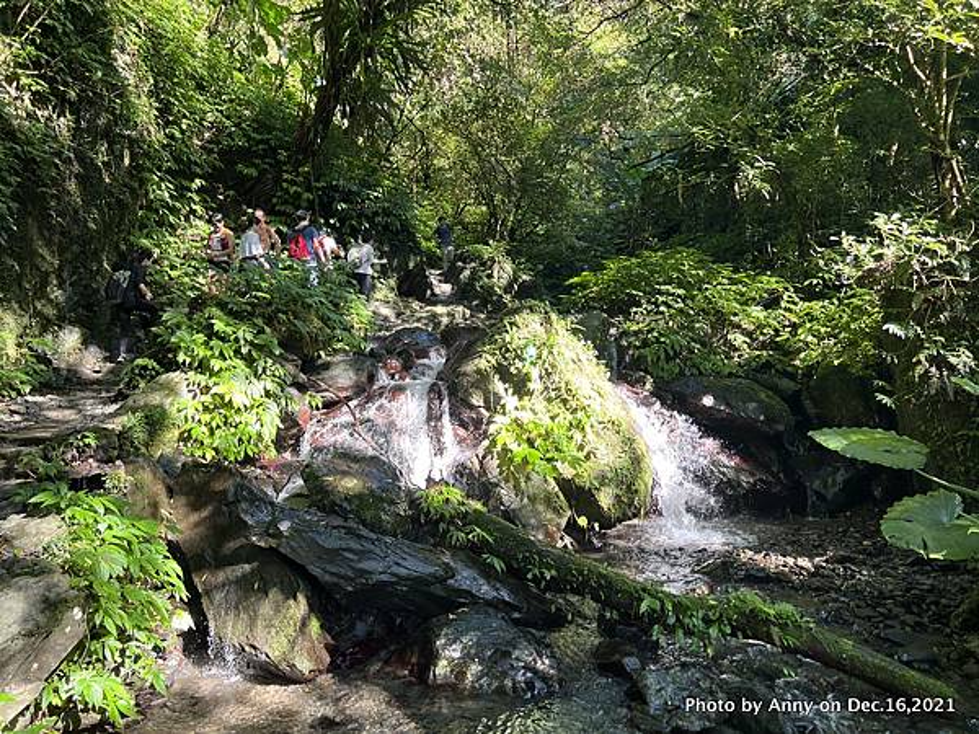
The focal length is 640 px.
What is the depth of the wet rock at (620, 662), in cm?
492.4
